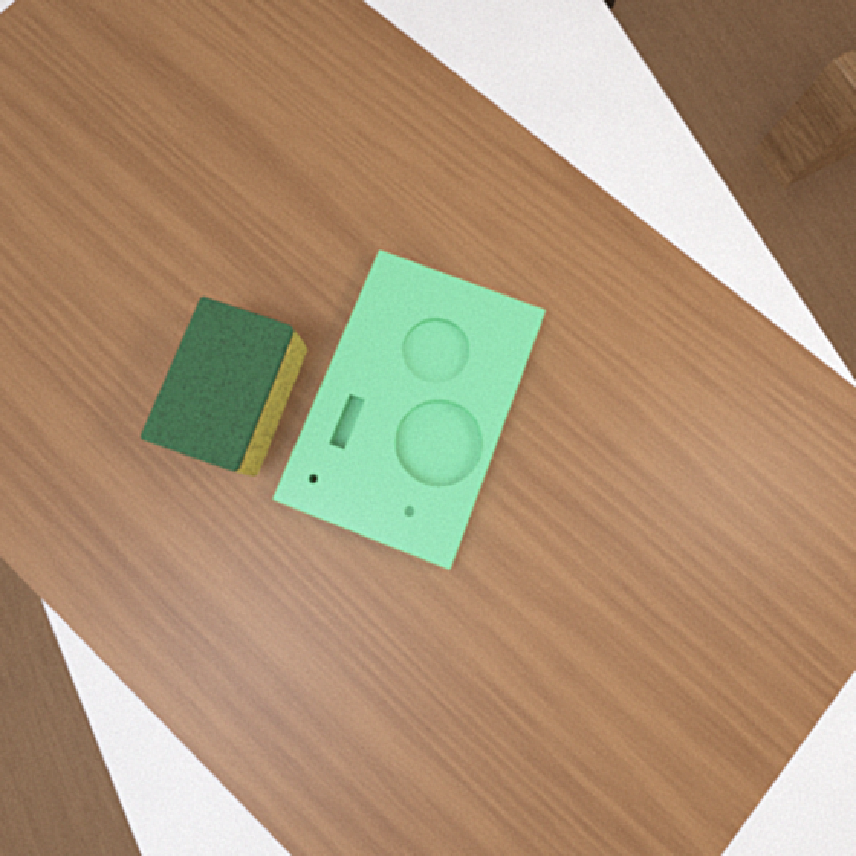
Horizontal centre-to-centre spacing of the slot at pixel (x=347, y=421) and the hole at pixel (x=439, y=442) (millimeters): 56 mm
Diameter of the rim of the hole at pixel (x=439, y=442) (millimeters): 52 mm
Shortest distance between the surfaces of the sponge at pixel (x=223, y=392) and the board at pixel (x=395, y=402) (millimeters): 17 mm
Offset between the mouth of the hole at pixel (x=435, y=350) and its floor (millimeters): 6 mm
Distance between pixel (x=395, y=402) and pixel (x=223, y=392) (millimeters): 96 mm
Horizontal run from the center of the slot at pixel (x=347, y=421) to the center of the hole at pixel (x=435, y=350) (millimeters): 69 mm
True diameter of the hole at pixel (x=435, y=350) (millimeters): 41 mm
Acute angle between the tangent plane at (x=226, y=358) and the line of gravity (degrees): 90 degrees
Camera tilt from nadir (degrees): 9 degrees
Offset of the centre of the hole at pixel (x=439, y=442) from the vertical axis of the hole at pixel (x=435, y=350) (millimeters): 56 mm
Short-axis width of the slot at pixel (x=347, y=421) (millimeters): 10 mm
